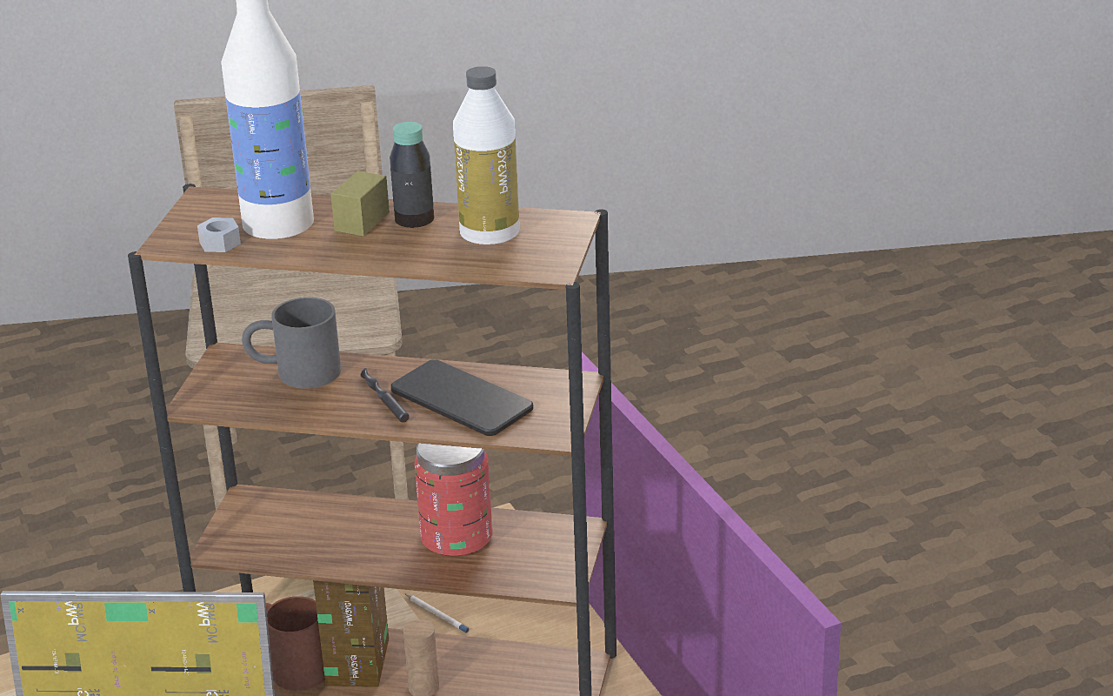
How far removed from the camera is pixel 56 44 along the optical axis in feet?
15.14

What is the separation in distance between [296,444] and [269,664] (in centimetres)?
226.4

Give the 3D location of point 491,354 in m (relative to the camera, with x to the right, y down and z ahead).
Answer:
(-0.160, 0.016, 4.776)

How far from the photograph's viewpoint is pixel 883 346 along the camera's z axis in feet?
15.58

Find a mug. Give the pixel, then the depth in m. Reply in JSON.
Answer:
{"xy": [295, 643], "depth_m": 2.291}

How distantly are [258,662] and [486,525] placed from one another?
1.002ft

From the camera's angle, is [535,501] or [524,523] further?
[535,501]

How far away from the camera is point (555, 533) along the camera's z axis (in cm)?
224.6

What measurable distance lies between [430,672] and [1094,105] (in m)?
3.30

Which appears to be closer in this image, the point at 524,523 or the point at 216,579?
the point at 524,523

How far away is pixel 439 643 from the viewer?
2.40 m

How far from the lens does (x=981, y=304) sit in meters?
4.91

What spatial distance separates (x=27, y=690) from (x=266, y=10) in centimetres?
86.3

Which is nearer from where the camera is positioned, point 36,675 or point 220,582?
point 36,675

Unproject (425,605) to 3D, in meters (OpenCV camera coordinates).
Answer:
(-0.166, 0.328, 2.461)

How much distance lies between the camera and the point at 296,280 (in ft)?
13.71

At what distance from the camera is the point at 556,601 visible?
7.025ft

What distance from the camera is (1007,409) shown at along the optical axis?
4493 mm
